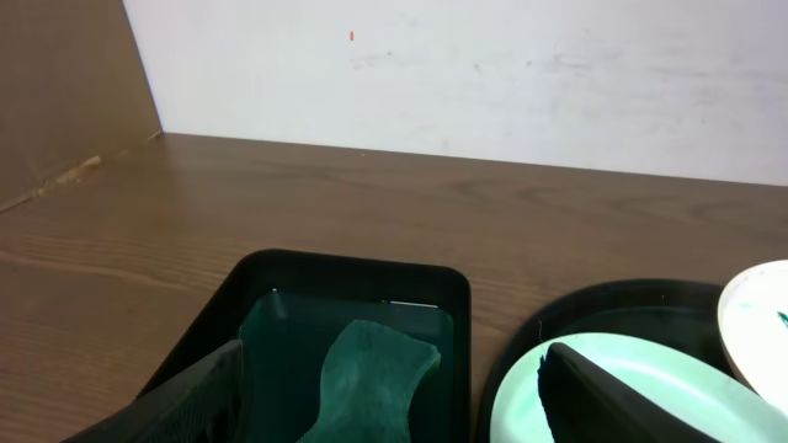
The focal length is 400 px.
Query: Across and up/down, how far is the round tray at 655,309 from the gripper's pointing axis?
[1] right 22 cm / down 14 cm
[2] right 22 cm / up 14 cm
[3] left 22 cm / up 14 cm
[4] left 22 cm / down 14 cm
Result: 1
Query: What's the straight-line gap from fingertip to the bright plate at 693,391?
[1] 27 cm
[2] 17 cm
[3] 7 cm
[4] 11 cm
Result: 1
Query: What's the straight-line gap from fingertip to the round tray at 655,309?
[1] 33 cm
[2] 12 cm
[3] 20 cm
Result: 1
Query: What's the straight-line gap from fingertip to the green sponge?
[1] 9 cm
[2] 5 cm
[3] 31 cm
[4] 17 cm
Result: 4
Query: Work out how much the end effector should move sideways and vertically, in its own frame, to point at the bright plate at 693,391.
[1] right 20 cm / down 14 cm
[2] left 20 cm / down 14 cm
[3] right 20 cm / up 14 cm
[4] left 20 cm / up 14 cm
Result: 1
